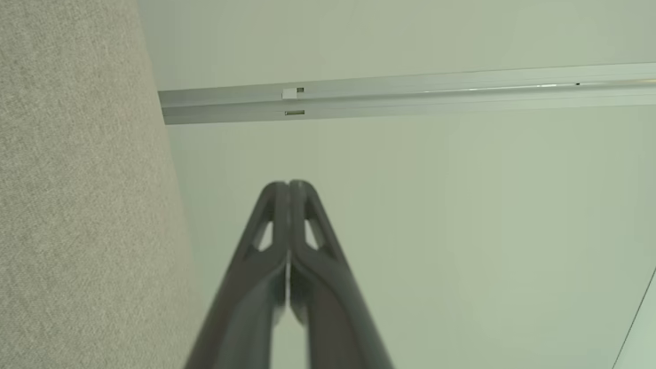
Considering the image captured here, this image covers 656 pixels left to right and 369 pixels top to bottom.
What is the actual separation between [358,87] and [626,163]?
49.7cm

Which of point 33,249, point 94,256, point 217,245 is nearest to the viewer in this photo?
point 33,249

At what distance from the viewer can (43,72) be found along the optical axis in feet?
0.659

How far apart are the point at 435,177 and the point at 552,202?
22.6 cm

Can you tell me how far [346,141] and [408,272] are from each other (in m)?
0.334

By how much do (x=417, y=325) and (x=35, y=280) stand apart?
937mm

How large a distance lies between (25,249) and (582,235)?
3.116 ft

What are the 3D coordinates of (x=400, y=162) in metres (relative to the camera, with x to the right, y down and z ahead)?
(0.129, -0.040, 0.806)

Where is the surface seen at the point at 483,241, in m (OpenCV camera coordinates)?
(0.303, 0.112, 0.902)

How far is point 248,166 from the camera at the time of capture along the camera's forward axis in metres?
0.800

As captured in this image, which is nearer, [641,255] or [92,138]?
[92,138]

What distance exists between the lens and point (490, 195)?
847mm

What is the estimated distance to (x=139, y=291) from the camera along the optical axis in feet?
1.017

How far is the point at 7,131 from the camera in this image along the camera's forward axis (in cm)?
17.6

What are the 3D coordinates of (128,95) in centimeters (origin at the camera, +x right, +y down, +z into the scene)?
(-14.6, -6.5, 30.0)

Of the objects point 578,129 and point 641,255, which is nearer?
point 578,129

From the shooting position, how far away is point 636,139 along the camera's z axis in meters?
0.792

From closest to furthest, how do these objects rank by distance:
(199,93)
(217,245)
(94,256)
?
(94,256)
(199,93)
(217,245)

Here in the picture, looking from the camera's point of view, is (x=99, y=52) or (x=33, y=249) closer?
(x=33, y=249)

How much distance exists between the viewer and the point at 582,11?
673 millimetres

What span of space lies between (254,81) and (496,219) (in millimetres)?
529

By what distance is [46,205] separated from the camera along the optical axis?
0.203 meters

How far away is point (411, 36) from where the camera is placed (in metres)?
0.684
